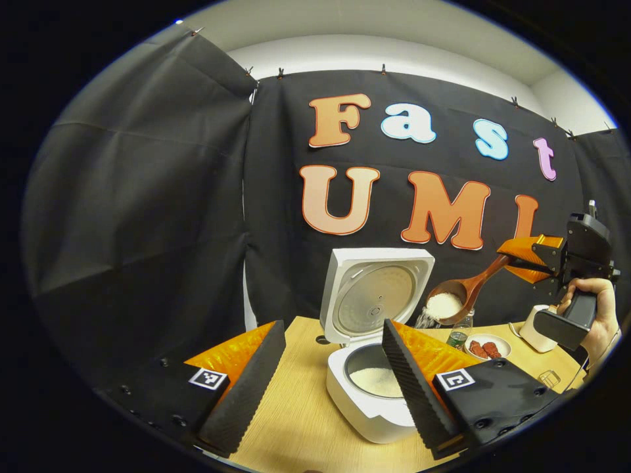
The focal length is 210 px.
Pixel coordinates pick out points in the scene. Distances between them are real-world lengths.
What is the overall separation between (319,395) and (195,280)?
0.573 m

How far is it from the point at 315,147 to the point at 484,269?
0.917m

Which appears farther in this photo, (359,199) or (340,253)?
(359,199)

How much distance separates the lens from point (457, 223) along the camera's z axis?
67.0cm

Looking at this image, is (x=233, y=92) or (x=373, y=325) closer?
(x=373, y=325)

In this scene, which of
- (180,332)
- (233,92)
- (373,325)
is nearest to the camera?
(373,325)

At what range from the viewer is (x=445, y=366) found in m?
0.070

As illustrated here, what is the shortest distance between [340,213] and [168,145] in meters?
0.690

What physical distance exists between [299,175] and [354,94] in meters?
0.511

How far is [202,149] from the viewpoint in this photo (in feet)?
2.080

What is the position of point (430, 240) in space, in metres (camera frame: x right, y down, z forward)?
(0.434, 0.014, 0.708)

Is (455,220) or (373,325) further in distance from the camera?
(455,220)

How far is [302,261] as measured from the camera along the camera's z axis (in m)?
0.920

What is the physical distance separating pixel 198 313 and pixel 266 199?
0.603 m

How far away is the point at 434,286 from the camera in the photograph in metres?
0.718

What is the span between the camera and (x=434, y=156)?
0.673 meters

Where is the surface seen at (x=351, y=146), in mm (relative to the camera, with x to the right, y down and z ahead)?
(138, -411, 767)

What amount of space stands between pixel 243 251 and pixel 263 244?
102 mm

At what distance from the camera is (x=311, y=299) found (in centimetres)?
92.6

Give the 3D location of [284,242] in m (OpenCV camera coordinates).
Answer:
(-0.138, 0.028, 0.938)

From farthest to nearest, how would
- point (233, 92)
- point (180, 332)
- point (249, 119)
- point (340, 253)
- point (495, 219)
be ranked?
point (249, 119), point (233, 92), point (495, 219), point (180, 332), point (340, 253)

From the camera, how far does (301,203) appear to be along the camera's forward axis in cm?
86.9

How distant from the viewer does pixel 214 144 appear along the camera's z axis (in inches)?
26.98
